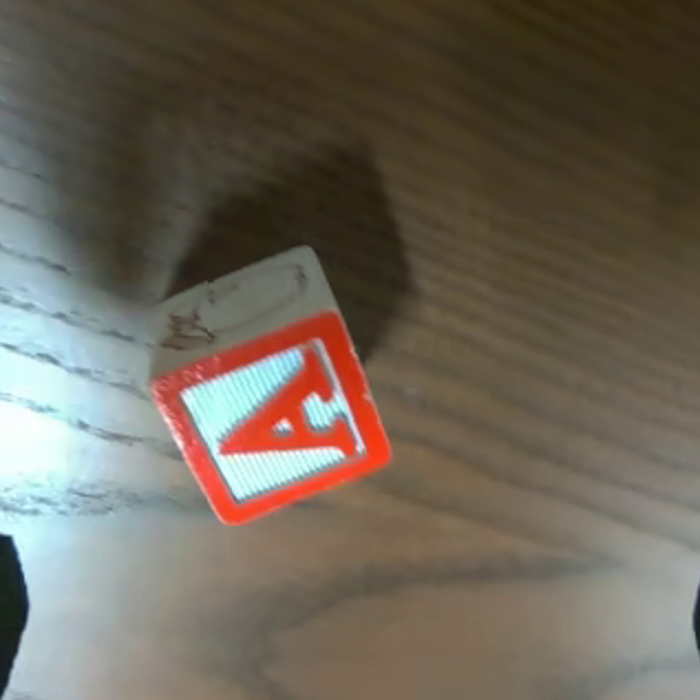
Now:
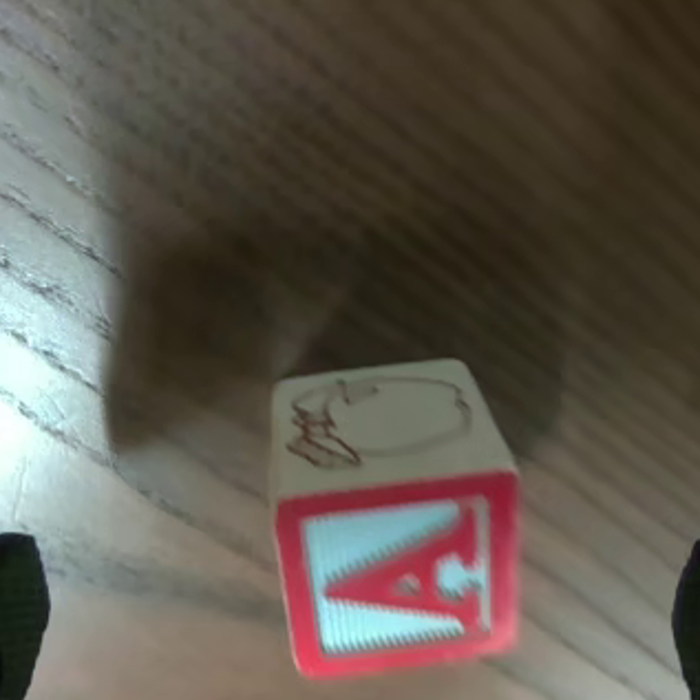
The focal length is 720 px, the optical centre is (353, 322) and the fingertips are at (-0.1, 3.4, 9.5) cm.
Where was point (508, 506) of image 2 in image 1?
[342, 341]
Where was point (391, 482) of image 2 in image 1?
[238, 346]
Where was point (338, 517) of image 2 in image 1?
[206, 385]
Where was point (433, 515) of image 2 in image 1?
[286, 365]
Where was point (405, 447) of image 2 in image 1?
[251, 318]
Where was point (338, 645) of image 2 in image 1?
[247, 492]
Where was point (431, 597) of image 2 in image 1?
[307, 433]
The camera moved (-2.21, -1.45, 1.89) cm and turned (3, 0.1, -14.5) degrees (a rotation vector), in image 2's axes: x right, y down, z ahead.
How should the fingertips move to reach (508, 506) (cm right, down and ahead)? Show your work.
Match in image 1: (342, 341)
Lens distortion: small
Without the rotation = (342, 341) rotated by (-3, -0.1, 14.5) degrees = (332, 375)
Shift in x = 332 - 508 = -176 px
Pixels from centre = 332 - 353 = -21 px
Depth = (focal length × move right - pixels from centre × move ahead) / shift = (720 × (-2.21) - (-21) × 1.89) / (-176) = (-1591.2 - (-39.69)) / (-176) = -1551.51 / (-176) = 8.8 cm
Right of the camera = (x - centre x) × depth / focal length = (508 - 353) × 8.8 / 720 = 1.9 cm
Down from the camera = (y - centre y) × depth / focal length = (506 - 322) × 8.8 / 720 = 2.2 cm
Offset = (right, down, depth) - fingertips = (1.9, 2.2, 8.8) - (-0.1, 3.4, 9.5) = (2.0, -1.2, -0.7) cm
Is that point where the fingertips would close? maybe
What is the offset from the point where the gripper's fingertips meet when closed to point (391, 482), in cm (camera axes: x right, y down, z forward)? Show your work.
Match in image 1: (238, 346)
Lens distortion: small
Without the rotation = (238, 346) rotated by (-3, -0.1, 14.5) degrees = (229, 354)
Shift in x = 229 - 391 = -162 px
Pixels from centre = 229 - 353 = -124 px
Depth = (focal length × move right - pixels from centre × move ahead) / shift = (720 × (-2.21) - (-124) × 1.89) / (-162) = (-1591.2 - (-234.36)) / (-162) = -1356.84 / (-162) = 8.4 cm
Right of the camera = (x - centre x) × depth / focal length = (391 - 353) × 8.4 / 720 = 0.4 cm
Down from the camera = (y - centre y) × depth / focal length = (482 - 322) × 8.4 / 720 = 1.9 cm
Offset = (right, down, depth) - fingertips = (0.4, 1.9, 8.4) - (-0.1, 3.4, 9.5) = (0.5, -1.5, -1.1) cm
Is that point where the fingertips would close? no
